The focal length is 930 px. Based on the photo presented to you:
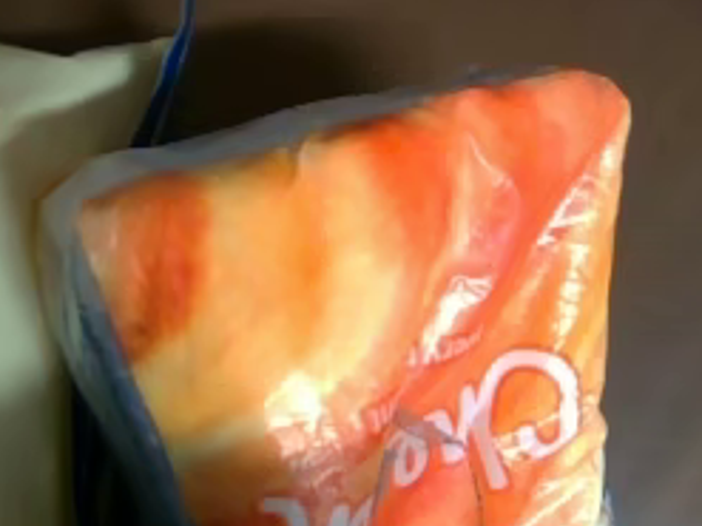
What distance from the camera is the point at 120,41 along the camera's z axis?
0.386ft

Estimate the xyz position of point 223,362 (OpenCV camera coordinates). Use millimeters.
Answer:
(-11, 8, 75)

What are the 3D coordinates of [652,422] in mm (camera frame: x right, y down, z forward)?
(40, 21, 125)

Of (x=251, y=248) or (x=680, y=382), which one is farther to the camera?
(x=680, y=382)

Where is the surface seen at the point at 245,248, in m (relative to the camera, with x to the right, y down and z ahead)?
(-0.009, -0.001, 0.077)

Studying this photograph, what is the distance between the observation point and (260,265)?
7.7 centimetres

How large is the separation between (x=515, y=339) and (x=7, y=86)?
0.185 feet

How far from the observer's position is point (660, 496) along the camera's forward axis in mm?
124

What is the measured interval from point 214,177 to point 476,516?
0.044 metres

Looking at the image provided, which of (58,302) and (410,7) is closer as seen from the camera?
(58,302)

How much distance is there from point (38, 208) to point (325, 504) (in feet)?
0.121

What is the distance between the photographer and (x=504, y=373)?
0.094 metres

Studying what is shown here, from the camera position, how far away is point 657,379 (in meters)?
0.126

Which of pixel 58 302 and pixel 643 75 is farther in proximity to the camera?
pixel 643 75

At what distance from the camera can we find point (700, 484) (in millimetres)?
125

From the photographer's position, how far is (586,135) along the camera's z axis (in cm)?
9.7

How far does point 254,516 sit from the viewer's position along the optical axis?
0.248 ft

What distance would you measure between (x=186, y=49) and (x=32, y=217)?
1.64 inches

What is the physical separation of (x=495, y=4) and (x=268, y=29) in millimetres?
31

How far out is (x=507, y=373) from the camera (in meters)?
0.094

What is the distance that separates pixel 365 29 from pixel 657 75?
4.1cm
